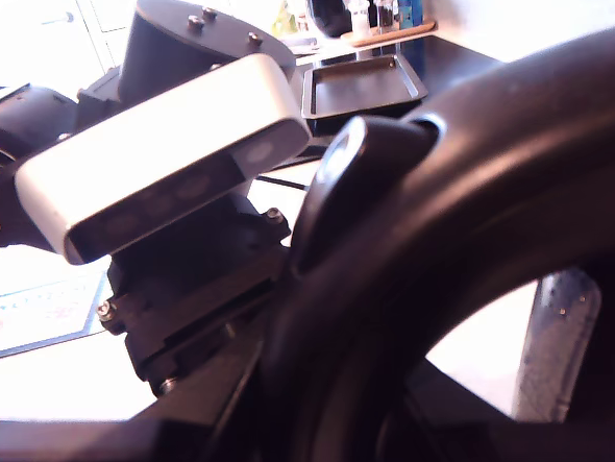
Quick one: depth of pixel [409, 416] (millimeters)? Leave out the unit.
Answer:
83
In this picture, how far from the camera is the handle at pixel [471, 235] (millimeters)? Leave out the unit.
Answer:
65
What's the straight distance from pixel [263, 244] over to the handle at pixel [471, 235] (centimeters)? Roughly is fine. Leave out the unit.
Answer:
12
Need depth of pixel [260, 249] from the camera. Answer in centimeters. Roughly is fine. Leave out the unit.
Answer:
18
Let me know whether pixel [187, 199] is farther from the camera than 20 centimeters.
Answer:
no
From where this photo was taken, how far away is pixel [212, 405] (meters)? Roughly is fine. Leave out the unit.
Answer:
0.08
